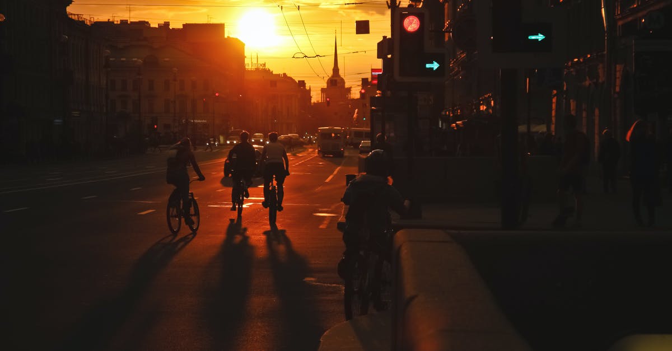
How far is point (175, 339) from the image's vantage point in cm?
828

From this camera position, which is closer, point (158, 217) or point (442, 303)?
point (442, 303)

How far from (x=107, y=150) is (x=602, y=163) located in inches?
1908

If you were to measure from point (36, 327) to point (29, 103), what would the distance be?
70.8m

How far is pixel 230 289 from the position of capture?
36.6 feet

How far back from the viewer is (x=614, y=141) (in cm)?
2844

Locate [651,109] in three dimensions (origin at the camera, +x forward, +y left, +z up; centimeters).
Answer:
(1000, -293, 61)

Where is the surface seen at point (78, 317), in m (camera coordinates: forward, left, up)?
(9.32, 2.23, -1.23)

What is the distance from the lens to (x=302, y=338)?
836 cm

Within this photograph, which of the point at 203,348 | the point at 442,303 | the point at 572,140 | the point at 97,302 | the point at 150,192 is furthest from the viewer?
the point at 150,192

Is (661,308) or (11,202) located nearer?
(661,308)

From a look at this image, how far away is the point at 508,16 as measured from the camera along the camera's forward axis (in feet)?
26.7

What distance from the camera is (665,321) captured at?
5.48 m

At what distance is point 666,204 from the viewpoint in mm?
24516

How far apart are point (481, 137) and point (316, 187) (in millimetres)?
8020

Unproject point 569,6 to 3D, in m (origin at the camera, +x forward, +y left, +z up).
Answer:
(46.22, -10.05, 7.27)

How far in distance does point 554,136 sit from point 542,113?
5637 mm

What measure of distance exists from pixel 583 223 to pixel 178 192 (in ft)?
22.3

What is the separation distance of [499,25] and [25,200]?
1975 centimetres

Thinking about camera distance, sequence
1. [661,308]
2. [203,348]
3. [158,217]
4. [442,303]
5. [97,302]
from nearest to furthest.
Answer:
1. [442,303]
2. [661,308]
3. [203,348]
4. [97,302]
5. [158,217]

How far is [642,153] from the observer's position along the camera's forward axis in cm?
1788

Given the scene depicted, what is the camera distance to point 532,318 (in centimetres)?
546

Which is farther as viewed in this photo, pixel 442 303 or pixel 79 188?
pixel 79 188
